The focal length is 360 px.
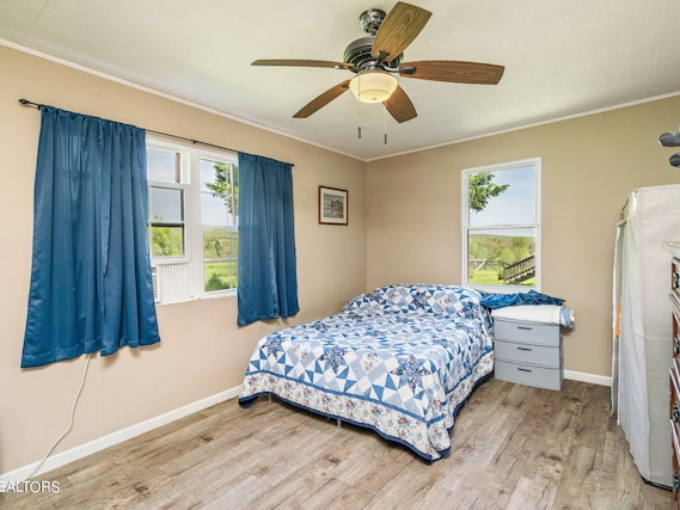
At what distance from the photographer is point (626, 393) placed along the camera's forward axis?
2382mm

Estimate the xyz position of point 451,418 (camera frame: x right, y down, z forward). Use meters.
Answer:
(0.75, 1.11, 2.46)

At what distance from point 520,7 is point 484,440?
8.60 feet

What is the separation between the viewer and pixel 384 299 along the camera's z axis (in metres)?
4.13

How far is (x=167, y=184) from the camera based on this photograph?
2898 mm

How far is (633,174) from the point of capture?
3225 mm

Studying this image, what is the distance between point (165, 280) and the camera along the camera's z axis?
2876mm

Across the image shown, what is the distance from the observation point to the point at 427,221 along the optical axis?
4487 millimetres

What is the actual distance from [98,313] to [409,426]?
2.18m

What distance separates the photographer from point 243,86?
2.71 meters

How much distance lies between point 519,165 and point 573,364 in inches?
81.8

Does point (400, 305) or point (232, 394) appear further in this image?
point (400, 305)

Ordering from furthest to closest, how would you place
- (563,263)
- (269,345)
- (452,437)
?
1. (563,263)
2. (269,345)
3. (452,437)

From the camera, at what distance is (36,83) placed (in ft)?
7.16

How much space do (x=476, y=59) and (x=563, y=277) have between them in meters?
2.36

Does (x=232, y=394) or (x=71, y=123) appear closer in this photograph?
(x=71, y=123)

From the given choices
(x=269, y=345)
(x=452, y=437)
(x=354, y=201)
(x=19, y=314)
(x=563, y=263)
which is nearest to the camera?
(x=19, y=314)

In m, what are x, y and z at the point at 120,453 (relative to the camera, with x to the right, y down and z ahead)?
(-1.47, 1.33, 2.38)

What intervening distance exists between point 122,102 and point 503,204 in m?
3.71

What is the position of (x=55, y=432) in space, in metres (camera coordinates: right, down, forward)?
(-1.79, 1.12, 2.24)

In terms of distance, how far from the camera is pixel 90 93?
2.40 meters

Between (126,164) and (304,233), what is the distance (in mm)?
1913

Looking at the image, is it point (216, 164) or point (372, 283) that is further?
point (372, 283)
